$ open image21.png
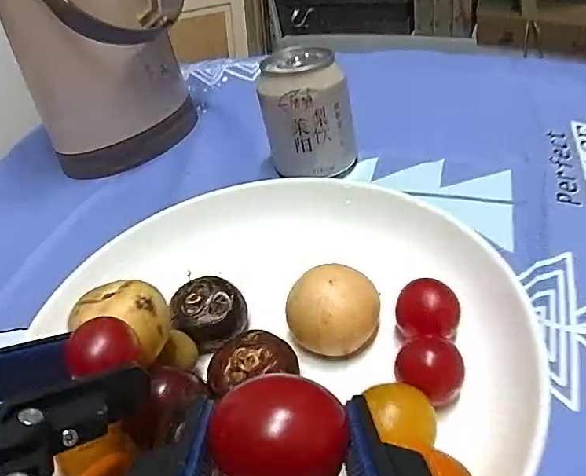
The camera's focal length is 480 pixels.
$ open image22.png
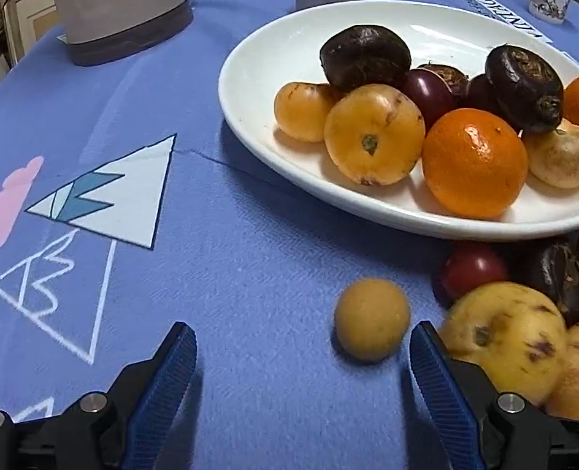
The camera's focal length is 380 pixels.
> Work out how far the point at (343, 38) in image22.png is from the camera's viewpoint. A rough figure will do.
approx. 145 millimeters
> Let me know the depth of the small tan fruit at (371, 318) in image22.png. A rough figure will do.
approx. 121 millimeters
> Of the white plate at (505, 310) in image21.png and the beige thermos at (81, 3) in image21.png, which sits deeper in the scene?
the beige thermos
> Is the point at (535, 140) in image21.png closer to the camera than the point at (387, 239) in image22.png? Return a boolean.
false
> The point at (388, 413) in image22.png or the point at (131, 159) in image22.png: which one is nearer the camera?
the point at (388, 413) in image22.png
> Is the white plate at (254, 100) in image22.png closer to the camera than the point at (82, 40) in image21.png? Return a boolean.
true
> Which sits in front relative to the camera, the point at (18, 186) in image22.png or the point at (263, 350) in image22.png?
the point at (263, 350) in image22.png
